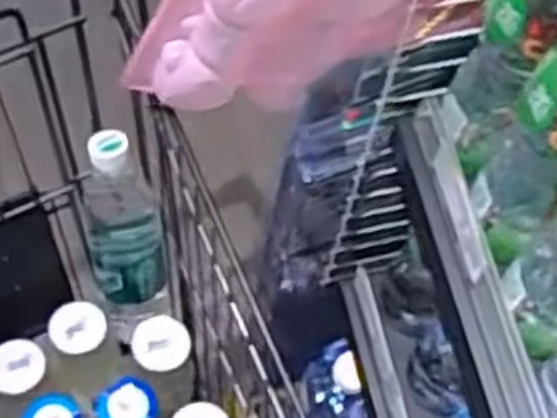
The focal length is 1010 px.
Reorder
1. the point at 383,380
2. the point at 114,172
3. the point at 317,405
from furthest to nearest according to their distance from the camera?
the point at 317,405, the point at 383,380, the point at 114,172

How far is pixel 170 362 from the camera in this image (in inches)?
32.85

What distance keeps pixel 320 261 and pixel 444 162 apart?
0.26m

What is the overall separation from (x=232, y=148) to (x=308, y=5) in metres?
0.80

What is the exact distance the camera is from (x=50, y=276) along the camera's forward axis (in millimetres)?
853

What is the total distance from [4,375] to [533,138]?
1.546ft

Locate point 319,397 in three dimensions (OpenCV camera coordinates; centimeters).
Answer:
(4.0, 18.7, 100.0)

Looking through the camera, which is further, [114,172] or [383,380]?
[383,380]

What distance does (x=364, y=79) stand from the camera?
0.70 metres

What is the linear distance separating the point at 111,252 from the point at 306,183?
186 mm

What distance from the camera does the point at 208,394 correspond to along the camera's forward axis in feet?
2.71

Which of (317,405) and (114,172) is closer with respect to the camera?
(114,172)

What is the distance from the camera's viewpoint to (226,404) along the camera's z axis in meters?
0.81

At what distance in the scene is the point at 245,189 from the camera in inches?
58.70

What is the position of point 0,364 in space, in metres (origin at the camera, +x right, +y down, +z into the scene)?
(-0.232, 0.130, 0.826)

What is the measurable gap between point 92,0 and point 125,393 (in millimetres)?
315

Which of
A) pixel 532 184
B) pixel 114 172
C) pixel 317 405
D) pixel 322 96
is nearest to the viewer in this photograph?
pixel 532 184

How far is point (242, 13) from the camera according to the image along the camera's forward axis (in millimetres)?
592

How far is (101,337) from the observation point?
32.74 inches

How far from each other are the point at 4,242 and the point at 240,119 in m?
0.68

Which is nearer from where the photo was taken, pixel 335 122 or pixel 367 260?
pixel 335 122

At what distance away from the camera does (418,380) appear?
89.6 cm

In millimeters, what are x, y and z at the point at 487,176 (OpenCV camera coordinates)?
(131, -20, 648)
